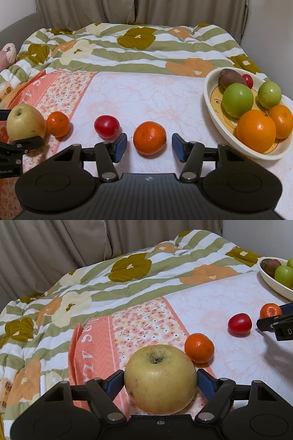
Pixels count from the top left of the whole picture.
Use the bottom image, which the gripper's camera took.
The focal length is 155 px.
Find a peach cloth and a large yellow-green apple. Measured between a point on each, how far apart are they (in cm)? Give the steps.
Peach cloth: at (89, 342), depth ≈ 23.9 cm
Large yellow-green apple: at (160, 378), depth ≈ 11.6 cm
Offset across the image ≈ 12.2 cm
Depth offset = 23.9 - 11.6 = 12.3 cm
Distance = sqrt(offset across the image^2 + depth offset^2) = sqrt(12.2^2 + 12.3^2) = 17.3 cm
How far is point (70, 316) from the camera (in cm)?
64.3
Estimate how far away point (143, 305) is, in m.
0.291
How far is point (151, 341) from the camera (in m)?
0.226
